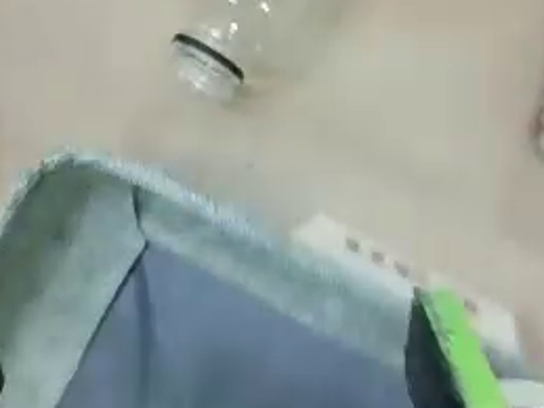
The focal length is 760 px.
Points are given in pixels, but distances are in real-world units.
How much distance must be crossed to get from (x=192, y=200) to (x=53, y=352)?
0.138 m

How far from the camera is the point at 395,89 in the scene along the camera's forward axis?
39.1 cm

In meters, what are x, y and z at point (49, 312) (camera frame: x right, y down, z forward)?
(-0.114, 0.058, 0.383)

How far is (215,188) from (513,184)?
0.505 feet

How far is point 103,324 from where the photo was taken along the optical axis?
38.4 centimetres

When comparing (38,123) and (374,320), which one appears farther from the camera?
(38,123)

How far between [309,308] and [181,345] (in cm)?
6.7

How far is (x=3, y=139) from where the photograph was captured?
0.414 m

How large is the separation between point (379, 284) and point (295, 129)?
121 mm

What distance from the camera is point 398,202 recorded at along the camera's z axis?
0.383m

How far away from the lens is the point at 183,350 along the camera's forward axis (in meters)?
0.378

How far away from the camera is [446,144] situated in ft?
1.261

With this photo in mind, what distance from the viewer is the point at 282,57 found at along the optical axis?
0.401 metres

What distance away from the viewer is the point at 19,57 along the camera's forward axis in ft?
1.379

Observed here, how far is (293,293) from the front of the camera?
14.57 inches

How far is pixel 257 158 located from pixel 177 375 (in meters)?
0.118

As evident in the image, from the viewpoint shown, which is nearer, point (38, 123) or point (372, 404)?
point (372, 404)

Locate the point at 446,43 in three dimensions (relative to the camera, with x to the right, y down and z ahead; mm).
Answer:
(94, -83, 391)

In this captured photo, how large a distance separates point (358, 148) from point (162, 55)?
11.8 centimetres

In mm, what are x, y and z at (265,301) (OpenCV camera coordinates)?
(-3, 48, 375)
